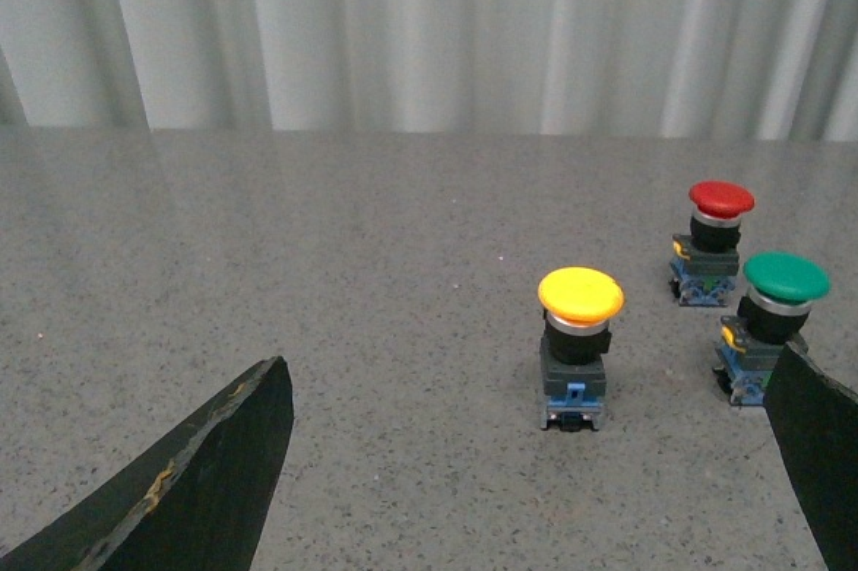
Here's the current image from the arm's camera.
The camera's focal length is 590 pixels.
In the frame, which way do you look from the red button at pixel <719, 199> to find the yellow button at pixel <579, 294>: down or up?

down

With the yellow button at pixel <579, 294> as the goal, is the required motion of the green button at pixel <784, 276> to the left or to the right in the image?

left

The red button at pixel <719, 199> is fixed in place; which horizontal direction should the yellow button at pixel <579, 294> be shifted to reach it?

right

